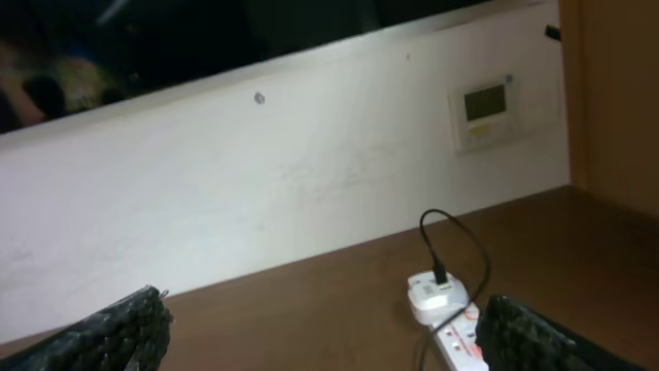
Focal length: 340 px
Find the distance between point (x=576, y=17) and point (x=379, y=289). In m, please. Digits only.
0.575
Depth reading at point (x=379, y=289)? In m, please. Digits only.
0.545
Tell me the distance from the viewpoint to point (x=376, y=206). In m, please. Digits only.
0.675
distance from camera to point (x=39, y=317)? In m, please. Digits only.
0.683
